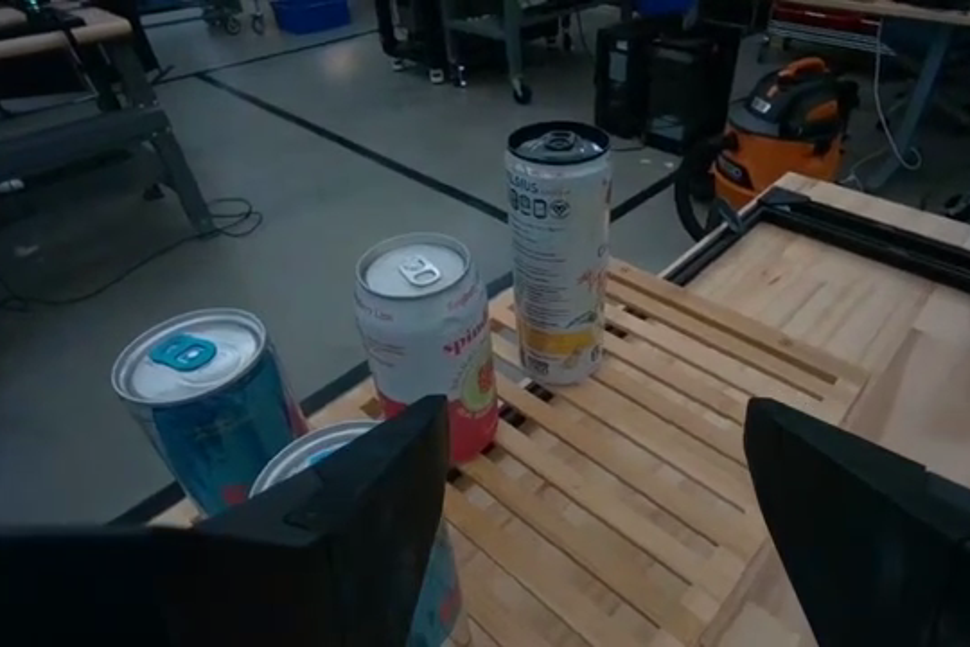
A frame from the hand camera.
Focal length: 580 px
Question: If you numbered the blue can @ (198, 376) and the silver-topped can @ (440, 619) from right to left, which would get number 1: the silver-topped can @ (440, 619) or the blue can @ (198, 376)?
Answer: the silver-topped can

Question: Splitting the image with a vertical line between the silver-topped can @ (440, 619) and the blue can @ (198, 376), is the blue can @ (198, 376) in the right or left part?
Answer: left

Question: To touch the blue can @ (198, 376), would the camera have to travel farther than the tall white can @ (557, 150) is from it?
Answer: no

